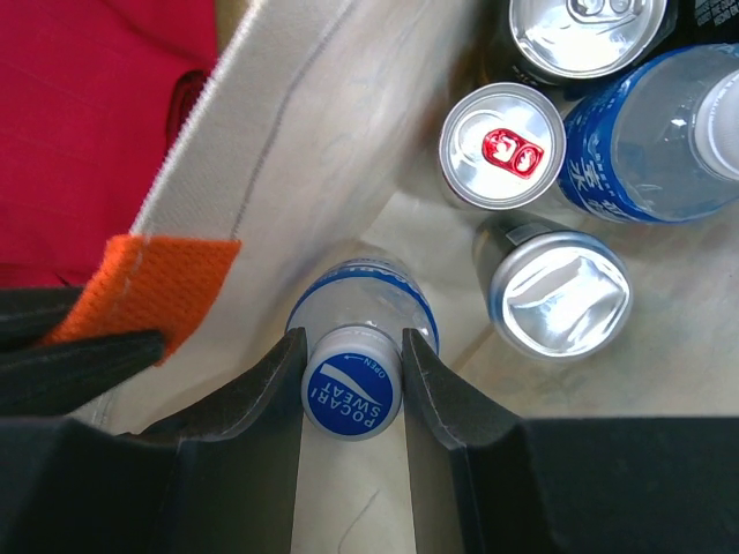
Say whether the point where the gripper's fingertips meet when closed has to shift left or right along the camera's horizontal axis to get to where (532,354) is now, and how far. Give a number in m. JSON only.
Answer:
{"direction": "right", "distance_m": 0.074}

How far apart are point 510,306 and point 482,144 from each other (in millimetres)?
69

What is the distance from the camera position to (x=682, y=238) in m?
0.23

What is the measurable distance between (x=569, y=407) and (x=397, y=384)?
14.3cm

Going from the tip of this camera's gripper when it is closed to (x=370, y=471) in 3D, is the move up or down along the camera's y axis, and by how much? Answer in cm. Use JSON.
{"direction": "down", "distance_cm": 13.7}

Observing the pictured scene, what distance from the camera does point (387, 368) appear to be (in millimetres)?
129

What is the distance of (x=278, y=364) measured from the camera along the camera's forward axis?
0.11 metres

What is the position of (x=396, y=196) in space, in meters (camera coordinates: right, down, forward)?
(0.017, -0.058, 0.320)

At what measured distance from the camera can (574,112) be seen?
202 mm

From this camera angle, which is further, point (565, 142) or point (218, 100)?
point (565, 142)

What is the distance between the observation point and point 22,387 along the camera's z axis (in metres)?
0.07

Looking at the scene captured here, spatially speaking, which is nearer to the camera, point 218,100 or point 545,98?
point 218,100

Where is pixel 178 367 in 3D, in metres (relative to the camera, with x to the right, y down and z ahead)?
(-0.064, 0.029, 0.150)

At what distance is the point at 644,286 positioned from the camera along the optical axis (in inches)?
9.36

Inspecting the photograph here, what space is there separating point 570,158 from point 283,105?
14.5cm

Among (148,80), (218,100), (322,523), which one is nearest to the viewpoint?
(218,100)

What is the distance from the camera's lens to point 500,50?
0.19 metres

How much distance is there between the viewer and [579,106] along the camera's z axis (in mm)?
199

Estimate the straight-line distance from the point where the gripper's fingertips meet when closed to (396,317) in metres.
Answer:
0.02

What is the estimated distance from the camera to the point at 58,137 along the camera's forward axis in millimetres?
314

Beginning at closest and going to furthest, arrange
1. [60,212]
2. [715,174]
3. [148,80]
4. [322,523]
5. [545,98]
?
[715,174], [545,98], [148,80], [60,212], [322,523]

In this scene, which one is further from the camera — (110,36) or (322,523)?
(322,523)

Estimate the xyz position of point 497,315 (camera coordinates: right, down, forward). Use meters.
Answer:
(0.053, 0.015, 0.193)

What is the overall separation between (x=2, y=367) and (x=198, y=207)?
4.8 cm

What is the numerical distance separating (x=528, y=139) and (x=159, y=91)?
0.24 meters

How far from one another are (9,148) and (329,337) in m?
0.32

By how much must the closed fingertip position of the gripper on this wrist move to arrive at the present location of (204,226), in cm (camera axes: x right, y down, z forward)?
(-3.3, -3.2, -4.2)
